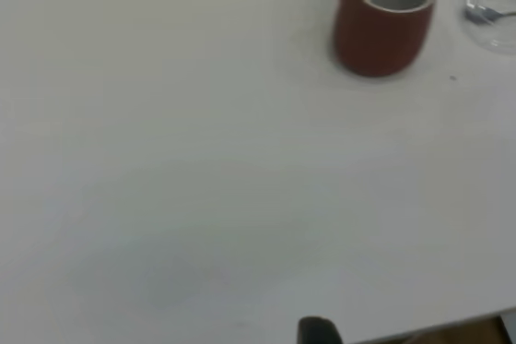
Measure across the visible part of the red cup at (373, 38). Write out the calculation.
True size ≈ 8.7 cm
Edge pixels: (333, 38), (425, 38)
Apparent size = 425 − 333 = 92 px
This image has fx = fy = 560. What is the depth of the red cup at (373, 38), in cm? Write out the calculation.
Distance from the camera = focal length × true size ÷ apparent size = 560 × 8.7 ÷ 92 = 53.0 cm
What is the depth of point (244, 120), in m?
0.55
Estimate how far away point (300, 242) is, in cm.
49.6
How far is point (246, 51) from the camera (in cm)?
58.7
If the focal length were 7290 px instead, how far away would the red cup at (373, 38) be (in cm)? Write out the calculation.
Distance from the camera = focal length × true size ÷ apparent size = 7290 × 8.7 ÷ 92 = 689.4 cm
